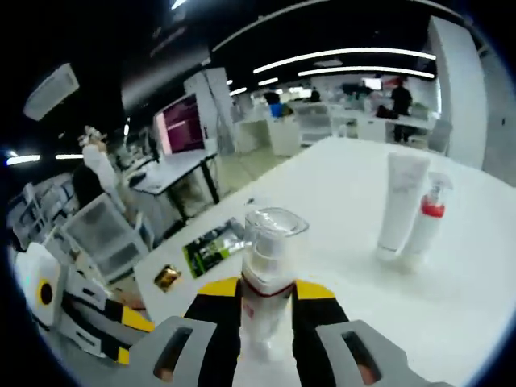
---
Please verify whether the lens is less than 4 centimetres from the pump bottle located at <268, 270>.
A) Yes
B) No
B)
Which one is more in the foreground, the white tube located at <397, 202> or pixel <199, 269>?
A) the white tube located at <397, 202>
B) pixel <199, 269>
A)
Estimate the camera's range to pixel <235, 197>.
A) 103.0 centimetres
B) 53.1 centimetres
B)
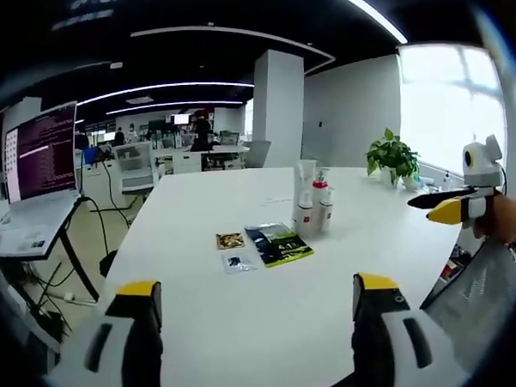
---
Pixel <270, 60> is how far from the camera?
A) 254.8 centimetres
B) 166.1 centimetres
A)
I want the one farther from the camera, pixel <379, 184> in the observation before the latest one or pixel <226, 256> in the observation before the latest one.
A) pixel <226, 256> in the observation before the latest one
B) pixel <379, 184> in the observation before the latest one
B)
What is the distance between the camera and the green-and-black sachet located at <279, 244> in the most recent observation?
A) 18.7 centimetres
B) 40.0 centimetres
B)
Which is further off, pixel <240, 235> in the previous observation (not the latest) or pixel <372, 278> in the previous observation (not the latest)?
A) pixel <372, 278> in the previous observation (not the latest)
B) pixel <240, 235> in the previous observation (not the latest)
B)
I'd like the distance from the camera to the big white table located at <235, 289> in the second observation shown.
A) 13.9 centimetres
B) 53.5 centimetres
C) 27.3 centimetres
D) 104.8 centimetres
C)
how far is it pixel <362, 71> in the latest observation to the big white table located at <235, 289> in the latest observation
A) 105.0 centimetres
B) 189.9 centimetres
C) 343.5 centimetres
C)
